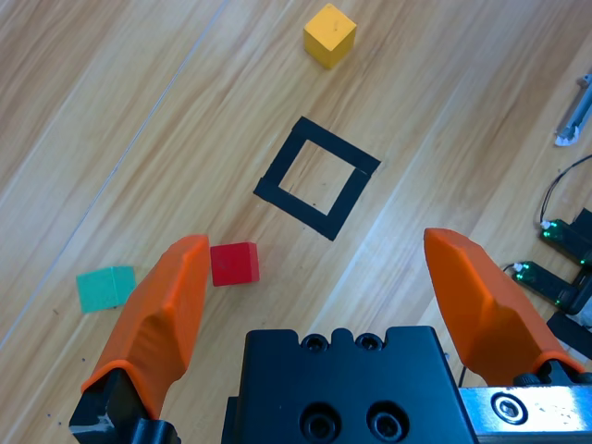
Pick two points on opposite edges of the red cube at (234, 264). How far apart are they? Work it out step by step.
Real size ≈ 3.9 cm
Endpoints: (232, 244), (236, 284)
Size in pixels = √((236 − 232)² + (284 − 244)²) = 40 px
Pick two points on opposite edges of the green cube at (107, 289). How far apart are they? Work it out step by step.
Real size ≈ 4.1 cm
Endpoints: (103, 268), (111, 308)
Size in pixels = √((111 − 103)² + (308 − 268)²) = 41 px
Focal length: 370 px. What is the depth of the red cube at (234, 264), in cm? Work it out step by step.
Depth = focal length × real size / size in pixels = 370 × 3.9 / 40 = 36.1 cm
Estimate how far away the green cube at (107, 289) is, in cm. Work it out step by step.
Depth = focal length × real size / size in pixels = 370 × 4.1 / 41 = 37.0 cm
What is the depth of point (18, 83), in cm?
44.3
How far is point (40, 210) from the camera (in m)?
0.423
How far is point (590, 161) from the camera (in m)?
0.379
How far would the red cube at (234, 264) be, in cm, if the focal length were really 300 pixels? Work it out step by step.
Depth = focal length × real size / size in pixels = 300 × 3.9 / 40 = 29.2 cm
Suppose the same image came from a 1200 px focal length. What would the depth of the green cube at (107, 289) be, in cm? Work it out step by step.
Depth = focal length × real size / size in pixels = 1200 × 4.1 / 41 = 120.0 cm
